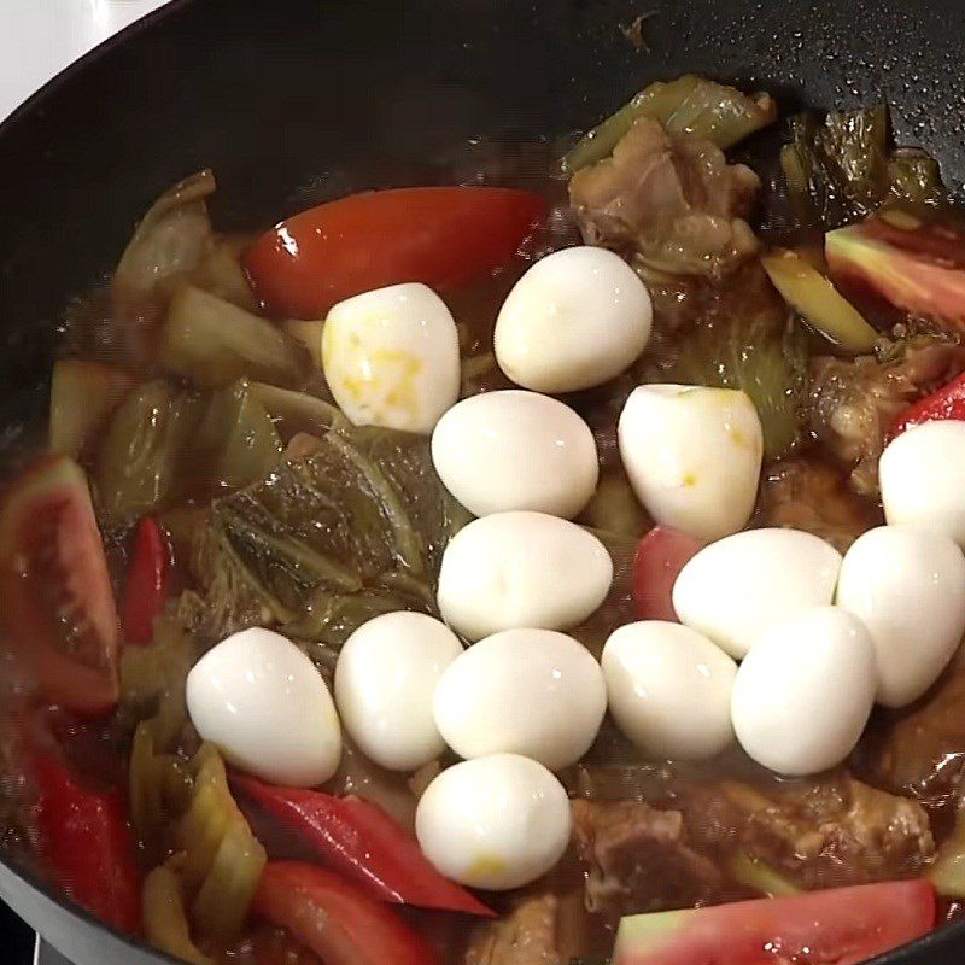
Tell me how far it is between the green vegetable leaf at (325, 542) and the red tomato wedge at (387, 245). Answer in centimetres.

7.0

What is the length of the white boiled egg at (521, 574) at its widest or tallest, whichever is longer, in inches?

1.2

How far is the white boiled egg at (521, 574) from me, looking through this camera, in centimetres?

36.3

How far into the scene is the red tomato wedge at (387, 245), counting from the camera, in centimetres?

42.4

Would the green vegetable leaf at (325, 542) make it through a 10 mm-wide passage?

no

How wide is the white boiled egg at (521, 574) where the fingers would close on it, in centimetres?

2.0

